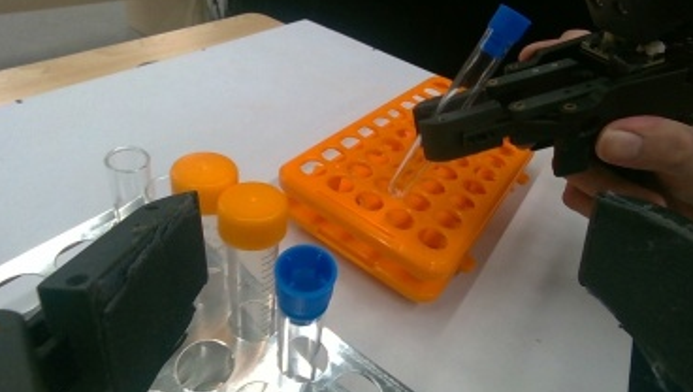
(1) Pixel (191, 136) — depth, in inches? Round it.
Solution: 14 inches
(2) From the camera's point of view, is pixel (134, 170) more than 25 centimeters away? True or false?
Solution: False
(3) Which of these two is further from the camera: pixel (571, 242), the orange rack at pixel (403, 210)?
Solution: Pixel (571, 242)
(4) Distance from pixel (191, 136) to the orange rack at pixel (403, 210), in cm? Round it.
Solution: 21 centimeters
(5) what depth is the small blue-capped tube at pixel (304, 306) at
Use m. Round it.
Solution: 0.10 meters
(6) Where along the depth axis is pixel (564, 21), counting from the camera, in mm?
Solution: 919 millimeters
